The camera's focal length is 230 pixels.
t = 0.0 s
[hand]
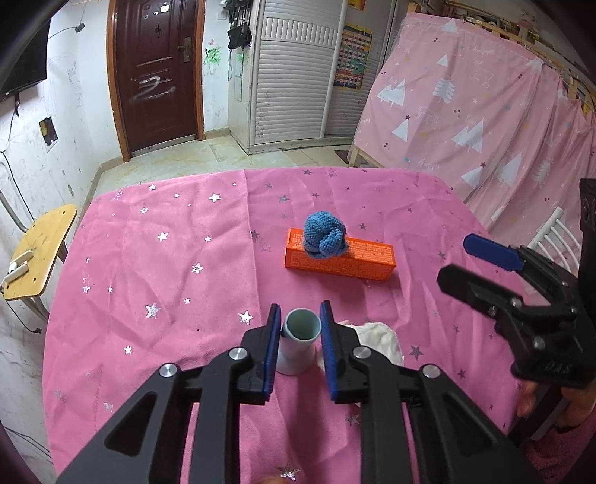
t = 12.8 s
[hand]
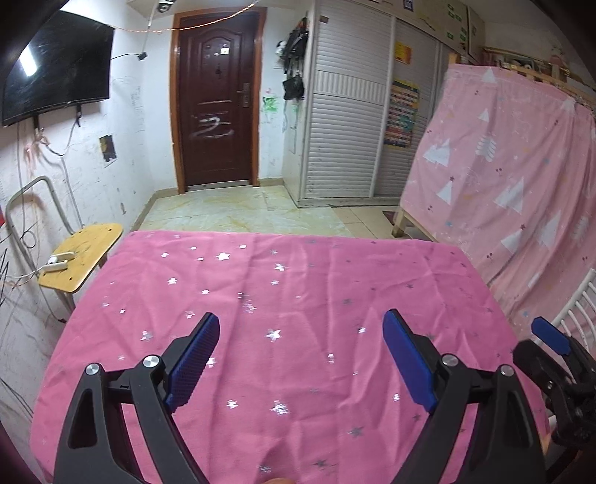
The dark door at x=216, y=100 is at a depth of one hundred seventy-eight centimetres.
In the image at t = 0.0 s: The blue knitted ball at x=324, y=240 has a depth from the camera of fifteen centimetres.
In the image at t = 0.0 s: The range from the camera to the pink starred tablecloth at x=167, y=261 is seventeen centimetres.
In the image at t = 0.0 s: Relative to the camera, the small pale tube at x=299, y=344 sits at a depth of eleven centimetres.
